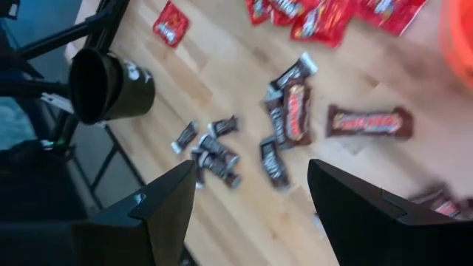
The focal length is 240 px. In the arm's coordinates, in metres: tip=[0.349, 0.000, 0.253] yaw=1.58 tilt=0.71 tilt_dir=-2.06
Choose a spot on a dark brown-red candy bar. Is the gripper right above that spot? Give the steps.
Dark brown-red candy bar: at (349, 123)
Going straight down, the gripper lands at: (359, 139)
Offset right in the picture ≈ -0.009 m
Offset up in the picture ≈ 0.021 m
Picture right, in the arm's axes = (cos(yaw), sin(yaw)) = (cos(1.58), sin(1.58)) = (-0.009, 1.000)
Picture up, in the arm's axes = (-sin(yaw), cos(yaw)) = (-1.000, -0.009)
Move = offset right * picture right + offset up * picture up = -0.009 * (-0.009, 1.000) + 0.021 * (-1.000, -0.009) = (-0.021, -0.009) m
Target = tip + move = (0.349, 0.000) + (-0.021, -0.009) = (0.328, -0.009) m
Distance to move = sqrt((-0.021)^2 + (-0.009)^2) = 0.023 m
Lined up (within 0.02 m)? 0.023 >= 0.02, so no
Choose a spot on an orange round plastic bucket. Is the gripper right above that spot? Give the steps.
Orange round plastic bucket: at (457, 33)
Going straight down, the gripper lands at: (359, 139)
Offset right in the picture ≈ 0.080 m
Offset up in the picture ≈ 0.086 m
Picture right, in the arm's axes = (cos(yaw), sin(yaw)) = (cos(1.58), sin(1.58)) = (-0.009, 1.000)
Picture up, in the arm's axes = (-sin(yaw), cos(yaw)) = (-1.000, -0.009)
Move = offset right * picture right + offset up * picture up = 0.080 * (-0.009, 1.000) + 0.086 * (-1.000, -0.009) = (-0.087, 0.079) m
Target = tip + move = (0.349, 0.000) + (-0.087, 0.079) = (0.262, 0.079) m
Distance to move = sqrt((-0.087)^2 + 0.079^2) = 0.118 m
Lined up (within 0.02 m)? 0.118 >= 0.02, so no
